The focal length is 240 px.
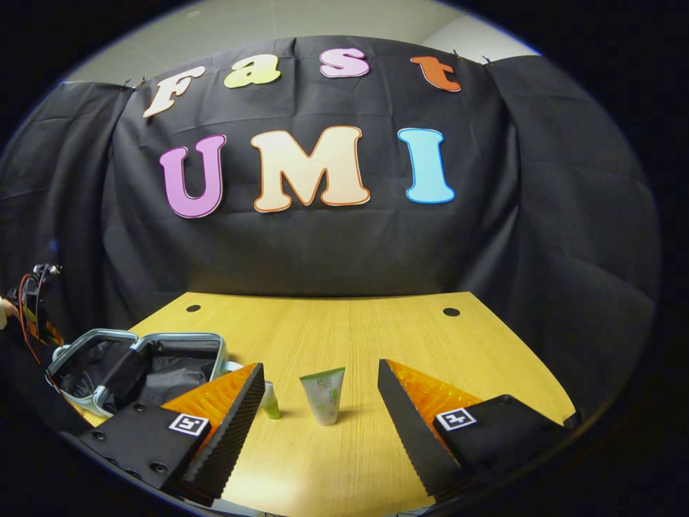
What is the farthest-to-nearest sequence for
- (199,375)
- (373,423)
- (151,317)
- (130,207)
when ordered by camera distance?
(130,207)
(151,317)
(199,375)
(373,423)

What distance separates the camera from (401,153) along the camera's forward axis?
689 mm

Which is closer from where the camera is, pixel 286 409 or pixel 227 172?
pixel 286 409

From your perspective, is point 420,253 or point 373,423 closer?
point 373,423

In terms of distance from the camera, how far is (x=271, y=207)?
2.252 ft

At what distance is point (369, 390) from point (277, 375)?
0.189m

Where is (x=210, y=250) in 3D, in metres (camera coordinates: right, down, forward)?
(-0.460, -0.033, 0.706)

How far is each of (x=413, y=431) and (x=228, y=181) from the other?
80.7cm

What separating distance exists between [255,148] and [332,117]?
29.3 cm

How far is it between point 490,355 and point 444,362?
12.9 centimetres

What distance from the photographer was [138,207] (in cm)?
63.7

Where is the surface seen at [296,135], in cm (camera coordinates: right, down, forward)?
(-14.7, -47.0, 66.3)

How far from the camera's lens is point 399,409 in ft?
0.326

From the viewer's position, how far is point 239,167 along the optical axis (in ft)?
2.137

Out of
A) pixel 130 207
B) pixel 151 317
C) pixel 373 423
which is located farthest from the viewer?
pixel 130 207

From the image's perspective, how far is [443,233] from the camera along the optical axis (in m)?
0.744

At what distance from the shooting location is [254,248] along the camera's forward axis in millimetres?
718

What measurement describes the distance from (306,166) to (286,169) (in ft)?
0.213

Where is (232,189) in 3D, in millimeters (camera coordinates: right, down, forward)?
(-360, -262, 662)

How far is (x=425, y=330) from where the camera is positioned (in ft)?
1.872

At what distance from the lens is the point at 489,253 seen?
775 millimetres

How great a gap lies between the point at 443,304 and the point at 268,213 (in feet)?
2.169

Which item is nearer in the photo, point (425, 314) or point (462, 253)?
point (425, 314)
